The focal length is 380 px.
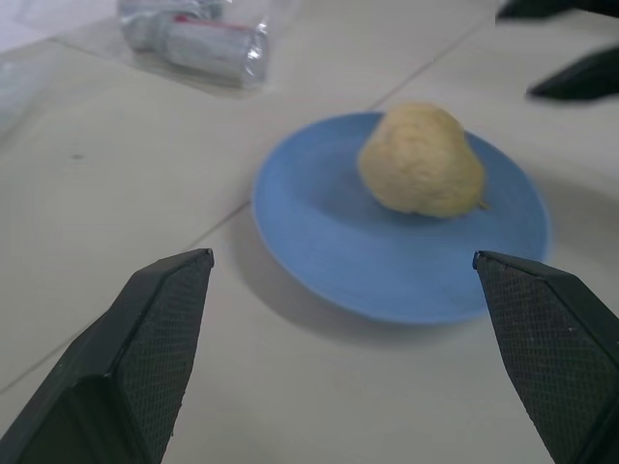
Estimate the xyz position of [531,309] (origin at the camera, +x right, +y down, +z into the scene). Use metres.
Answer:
(0.045, 0.015, 0.077)

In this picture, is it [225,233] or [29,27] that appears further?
[29,27]

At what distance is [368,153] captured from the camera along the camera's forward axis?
24.2 centimetres

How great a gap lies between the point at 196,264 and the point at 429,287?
15.9 cm

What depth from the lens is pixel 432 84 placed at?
0.393m

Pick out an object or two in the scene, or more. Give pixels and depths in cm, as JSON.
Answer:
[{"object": "plate", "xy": [320, 242], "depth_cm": 23.8}]

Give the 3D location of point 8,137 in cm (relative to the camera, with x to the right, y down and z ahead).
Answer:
(-26.2, -8.4, 32.7)

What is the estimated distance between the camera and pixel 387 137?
0.233m

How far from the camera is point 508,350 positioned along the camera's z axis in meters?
0.085

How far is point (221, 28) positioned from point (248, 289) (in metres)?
0.283

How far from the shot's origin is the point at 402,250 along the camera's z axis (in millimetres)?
235

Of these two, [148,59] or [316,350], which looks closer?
[316,350]

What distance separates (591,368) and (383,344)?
0.456ft

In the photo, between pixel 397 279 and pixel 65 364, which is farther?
pixel 397 279

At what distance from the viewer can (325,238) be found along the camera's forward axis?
241mm

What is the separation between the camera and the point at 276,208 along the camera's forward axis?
25.4 cm

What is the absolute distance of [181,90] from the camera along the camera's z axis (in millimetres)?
387

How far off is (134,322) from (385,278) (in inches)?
6.78
